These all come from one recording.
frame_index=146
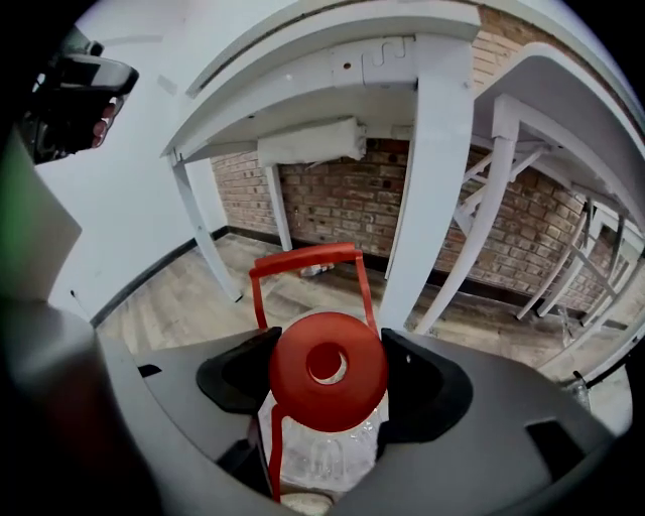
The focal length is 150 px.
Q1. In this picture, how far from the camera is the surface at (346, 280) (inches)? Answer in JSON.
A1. {"result_in": 34}

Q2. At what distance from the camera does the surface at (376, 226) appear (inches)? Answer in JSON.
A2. {"result_in": 31}

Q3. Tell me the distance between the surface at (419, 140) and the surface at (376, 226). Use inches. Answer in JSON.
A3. {"result_in": 27}

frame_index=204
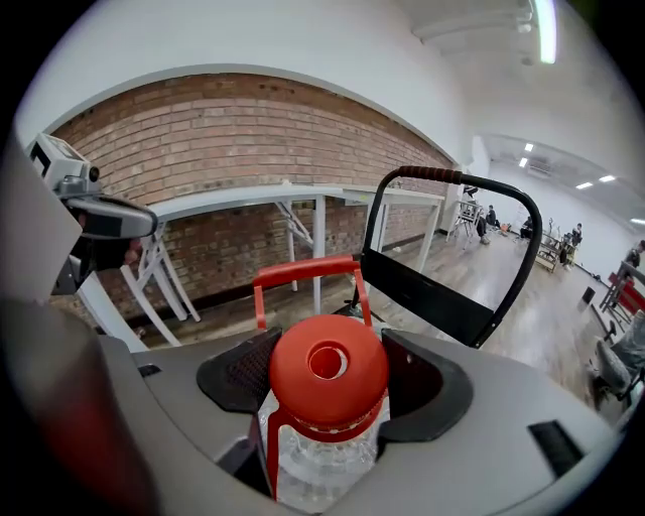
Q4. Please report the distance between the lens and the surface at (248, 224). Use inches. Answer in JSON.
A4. {"result_in": 35}

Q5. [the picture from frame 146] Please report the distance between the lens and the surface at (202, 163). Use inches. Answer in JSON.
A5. {"result_in": 40}

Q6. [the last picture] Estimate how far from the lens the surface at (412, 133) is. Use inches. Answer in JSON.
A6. {"result_in": 51}

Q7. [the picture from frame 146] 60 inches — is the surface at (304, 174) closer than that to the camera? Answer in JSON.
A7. {"result": true}

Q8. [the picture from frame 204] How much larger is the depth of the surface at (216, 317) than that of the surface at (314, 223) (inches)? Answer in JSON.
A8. {"result_in": 9}

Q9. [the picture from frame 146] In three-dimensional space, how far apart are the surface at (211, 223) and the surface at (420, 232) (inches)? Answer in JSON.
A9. {"result_in": 69}

